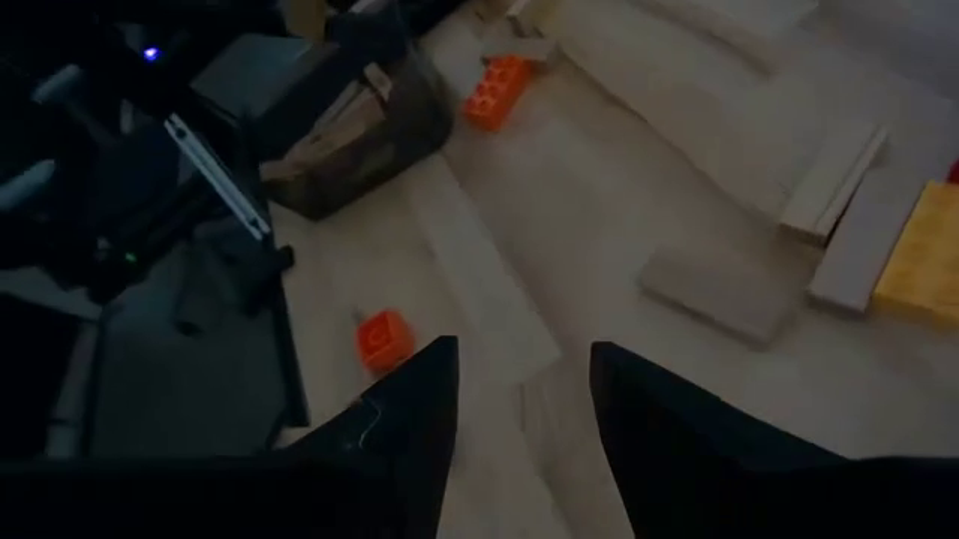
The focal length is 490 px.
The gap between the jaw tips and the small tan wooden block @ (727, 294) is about 19 cm.
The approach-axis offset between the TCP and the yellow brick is 10 cm.
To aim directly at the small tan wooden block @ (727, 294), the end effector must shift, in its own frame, down.
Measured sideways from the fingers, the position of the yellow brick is 18 cm right.
